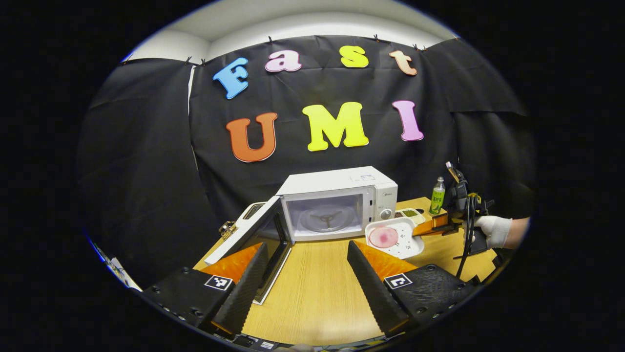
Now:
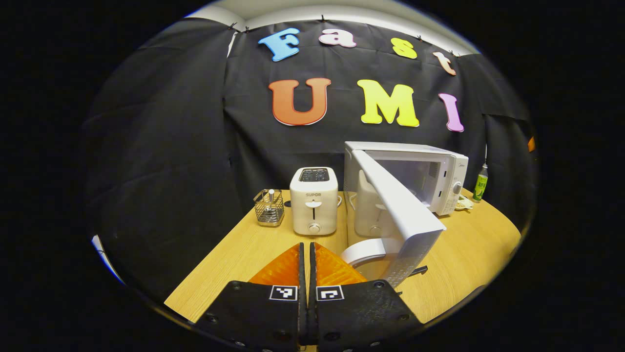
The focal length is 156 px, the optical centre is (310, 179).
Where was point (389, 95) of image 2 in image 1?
[335, 117]
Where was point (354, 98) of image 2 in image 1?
[301, 128]
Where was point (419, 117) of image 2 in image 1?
[368, 134]
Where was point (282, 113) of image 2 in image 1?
[240, 152]
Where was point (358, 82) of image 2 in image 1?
[303, 110]
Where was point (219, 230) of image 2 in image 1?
[208, 249]
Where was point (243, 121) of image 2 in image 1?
[211, 161]
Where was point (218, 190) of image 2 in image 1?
[201, 219]
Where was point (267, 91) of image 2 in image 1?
[226, 132]
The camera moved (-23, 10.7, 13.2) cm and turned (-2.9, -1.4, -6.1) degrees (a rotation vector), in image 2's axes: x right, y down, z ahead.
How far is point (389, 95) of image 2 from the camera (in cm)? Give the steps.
Same point in image 1: (335, 117)
Lens distortion: too large to triangulate
Estimated depth: about 67.1 cm
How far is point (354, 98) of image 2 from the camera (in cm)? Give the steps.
Same point in image 1: (301, 128)
Lens distortion: too large to triangulate
Estimated depth: about 69.3 cm
